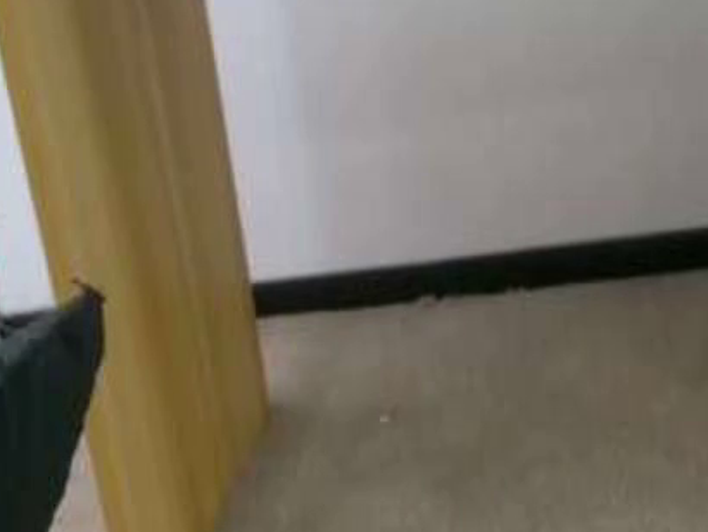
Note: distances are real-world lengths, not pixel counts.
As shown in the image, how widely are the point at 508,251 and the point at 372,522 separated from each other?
0.52m

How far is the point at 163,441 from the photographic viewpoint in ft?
2.79

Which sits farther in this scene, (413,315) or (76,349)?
(413,315)

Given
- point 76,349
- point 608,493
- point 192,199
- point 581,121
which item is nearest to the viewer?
point 76,349

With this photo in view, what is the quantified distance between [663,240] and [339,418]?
54.6 cm

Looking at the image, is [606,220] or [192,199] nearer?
[192,199]

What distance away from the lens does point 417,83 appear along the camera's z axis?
1286 millimetres

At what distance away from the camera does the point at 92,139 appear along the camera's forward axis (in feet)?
2.50

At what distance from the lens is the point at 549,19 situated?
4.013 ft

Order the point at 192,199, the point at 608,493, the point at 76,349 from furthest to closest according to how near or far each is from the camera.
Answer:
the point at 192,199
the point at 608,493
the point at 76,349

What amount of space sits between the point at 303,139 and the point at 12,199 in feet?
1.74

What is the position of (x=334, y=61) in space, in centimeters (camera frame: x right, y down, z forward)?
(-3.1, -23.8, 130.6)

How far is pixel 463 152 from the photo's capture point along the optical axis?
1291 mm

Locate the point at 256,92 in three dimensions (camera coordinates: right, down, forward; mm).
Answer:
(-156, -207, 1343)

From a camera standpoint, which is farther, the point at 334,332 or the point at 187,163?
the point at 334,332

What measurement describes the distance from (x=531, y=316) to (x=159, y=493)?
61.3 cm

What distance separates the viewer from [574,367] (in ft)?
3.56

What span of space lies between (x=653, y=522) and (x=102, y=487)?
0.53 metres

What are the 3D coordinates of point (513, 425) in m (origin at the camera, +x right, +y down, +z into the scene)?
(0.193, 0.146, 0.997)

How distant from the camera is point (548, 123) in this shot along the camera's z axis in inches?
49.43

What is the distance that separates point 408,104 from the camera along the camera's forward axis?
129.5 centimetres

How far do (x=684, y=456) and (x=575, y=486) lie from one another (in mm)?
123

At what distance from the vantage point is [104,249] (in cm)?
76.7
